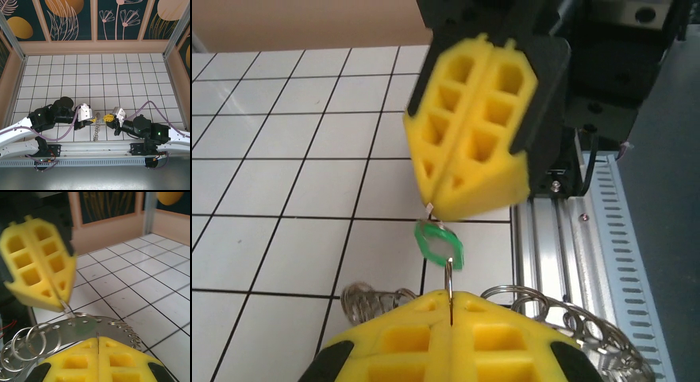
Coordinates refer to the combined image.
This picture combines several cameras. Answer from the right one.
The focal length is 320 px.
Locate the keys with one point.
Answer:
(439,242)

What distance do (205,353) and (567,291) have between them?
0.383 meters

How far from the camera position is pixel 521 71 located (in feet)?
0.345

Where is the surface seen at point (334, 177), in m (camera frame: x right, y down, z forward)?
(-0.155, -0.021, 0.442)

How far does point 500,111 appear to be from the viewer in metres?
0.110

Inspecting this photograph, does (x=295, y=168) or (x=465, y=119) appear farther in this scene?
(x=295, y=168)

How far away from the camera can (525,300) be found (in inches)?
12.67

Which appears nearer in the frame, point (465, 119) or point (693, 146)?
point (465, 119)

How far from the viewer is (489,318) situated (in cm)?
7.3

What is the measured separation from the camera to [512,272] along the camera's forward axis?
34.4 cm

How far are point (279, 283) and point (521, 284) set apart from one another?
27.4 centimetres

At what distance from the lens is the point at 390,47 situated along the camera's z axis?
2.035ft

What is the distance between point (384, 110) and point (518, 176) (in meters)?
0.441

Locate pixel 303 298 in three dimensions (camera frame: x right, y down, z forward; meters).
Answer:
(-0.157, 0.118, 0.347)

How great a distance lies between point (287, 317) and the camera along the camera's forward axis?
33.7 centimetres

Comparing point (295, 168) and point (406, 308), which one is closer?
point (406, 308)

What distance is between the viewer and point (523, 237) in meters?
0.362

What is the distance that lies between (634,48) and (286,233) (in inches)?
15.94
